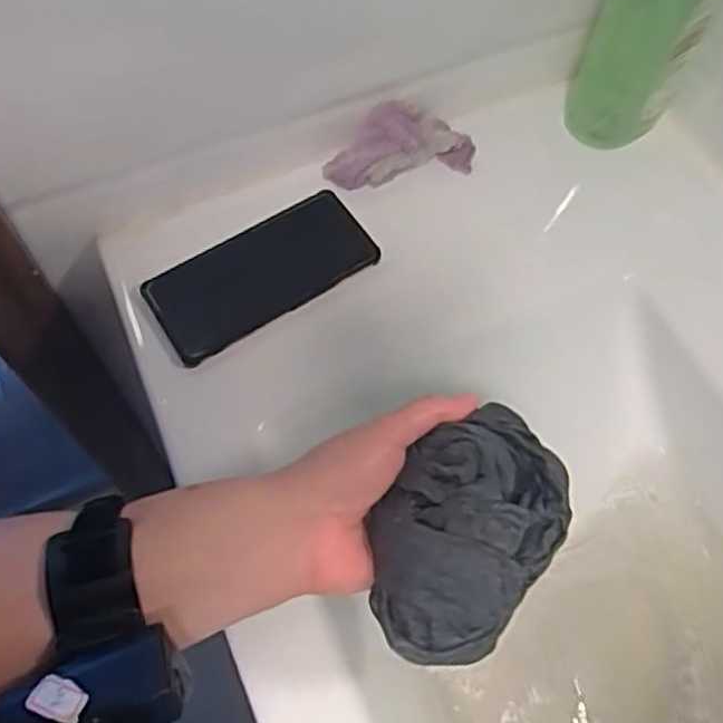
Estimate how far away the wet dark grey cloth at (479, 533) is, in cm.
37.8
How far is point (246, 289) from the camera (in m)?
0.56
